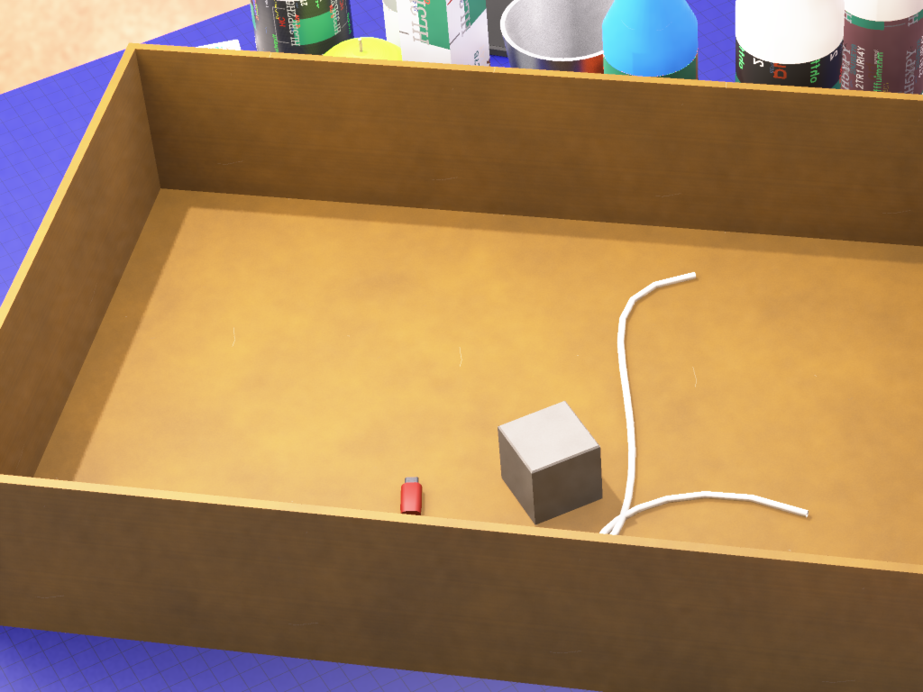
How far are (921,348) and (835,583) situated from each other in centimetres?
31.6

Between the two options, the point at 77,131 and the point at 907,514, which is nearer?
the point at 907,514

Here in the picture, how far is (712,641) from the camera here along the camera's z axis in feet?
4.629

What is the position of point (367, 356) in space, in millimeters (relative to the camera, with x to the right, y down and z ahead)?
(-59, 7, 1667)

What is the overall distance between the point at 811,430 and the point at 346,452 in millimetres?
280

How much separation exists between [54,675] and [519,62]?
1.746 ft

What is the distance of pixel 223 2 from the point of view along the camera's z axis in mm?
3155

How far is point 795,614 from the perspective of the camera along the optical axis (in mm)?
1384

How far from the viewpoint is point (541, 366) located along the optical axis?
165.0 centimetres

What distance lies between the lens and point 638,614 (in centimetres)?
140.9

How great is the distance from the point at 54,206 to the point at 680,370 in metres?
0.396

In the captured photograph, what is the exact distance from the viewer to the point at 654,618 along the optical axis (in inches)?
55.43

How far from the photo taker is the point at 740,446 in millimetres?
1586

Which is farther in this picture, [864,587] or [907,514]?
[907,514]

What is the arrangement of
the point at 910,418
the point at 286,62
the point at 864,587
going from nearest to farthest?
the point at 864,587
the point at 910,418
the point at 286,62

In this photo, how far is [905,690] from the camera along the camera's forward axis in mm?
1407

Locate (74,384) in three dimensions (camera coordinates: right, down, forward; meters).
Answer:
(-0.243, 0.024, 1.666)
